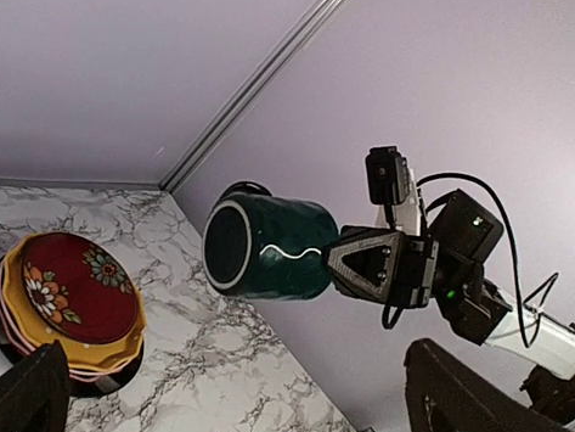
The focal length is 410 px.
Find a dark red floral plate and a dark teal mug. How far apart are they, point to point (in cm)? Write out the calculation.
Dark red floral plate: at (80, 289), depth ≈ 46.8 cm
Dark teal mug: at (266, 240), depth ≈ 27.6 cm
Offset in the image plane ≈ 23.7 cm
Depth offset = 46.8 − 27.6 = 19.2 cm
Distance = √(offset in the image plane² + depth offset²) = √(23.7² + 19.2²) = 30.5 cm
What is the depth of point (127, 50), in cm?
60.2
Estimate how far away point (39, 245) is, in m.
0.456
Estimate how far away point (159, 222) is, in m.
0.828
